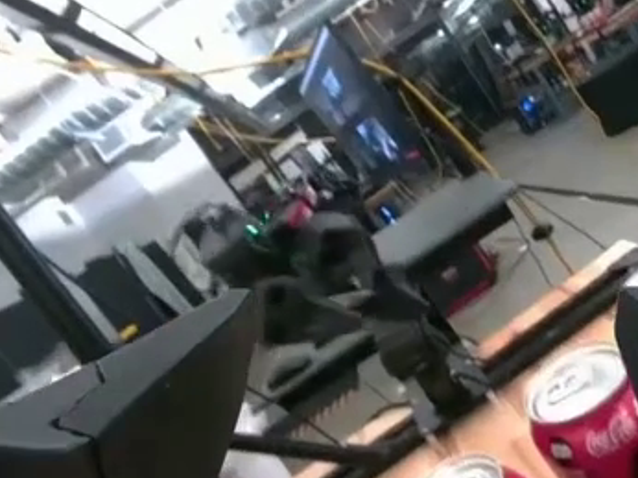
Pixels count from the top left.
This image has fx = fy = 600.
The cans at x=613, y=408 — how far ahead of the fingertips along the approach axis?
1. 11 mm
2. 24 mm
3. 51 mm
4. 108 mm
4

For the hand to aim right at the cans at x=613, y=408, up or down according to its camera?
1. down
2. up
1

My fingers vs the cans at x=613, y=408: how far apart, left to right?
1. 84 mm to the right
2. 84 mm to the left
1

